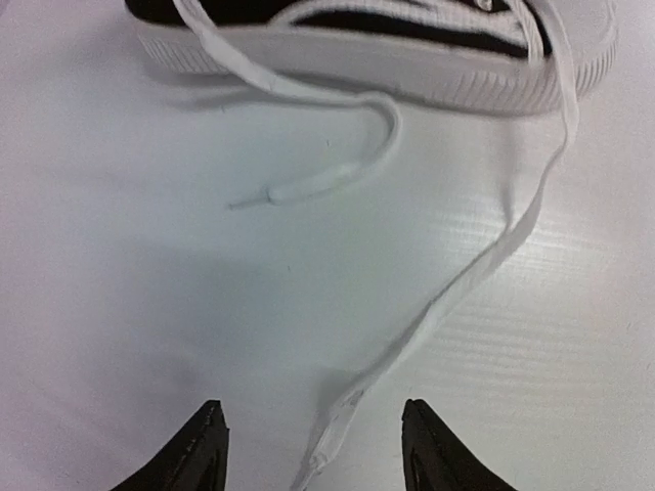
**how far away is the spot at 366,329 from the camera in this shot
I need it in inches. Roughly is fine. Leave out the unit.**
6

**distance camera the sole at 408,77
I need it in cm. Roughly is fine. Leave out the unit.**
14

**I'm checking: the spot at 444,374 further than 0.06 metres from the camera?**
yes

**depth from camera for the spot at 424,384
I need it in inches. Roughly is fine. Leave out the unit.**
5

